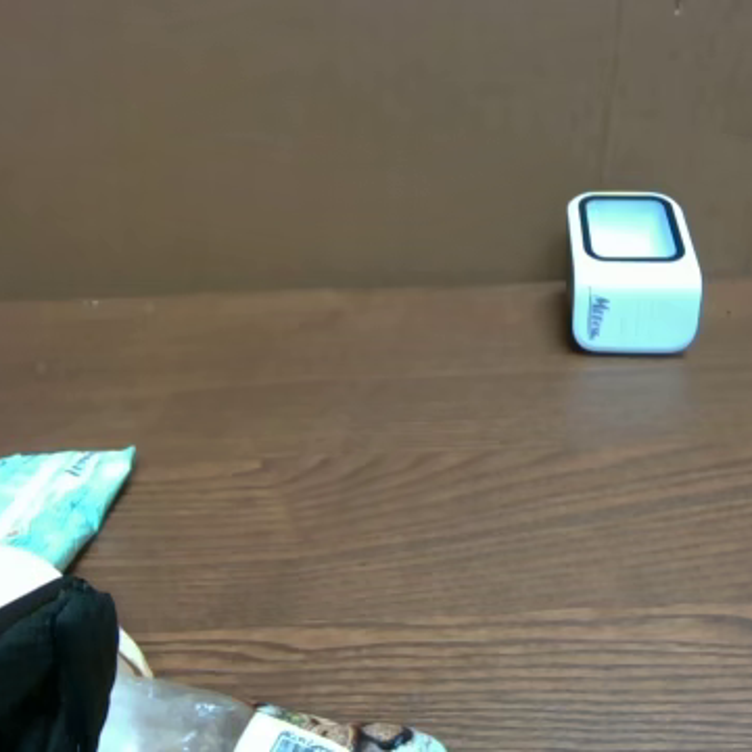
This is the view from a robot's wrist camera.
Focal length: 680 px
Q1. how far the teal packet located at (36,502) from gripper fingers
A1. 12.5 inches.

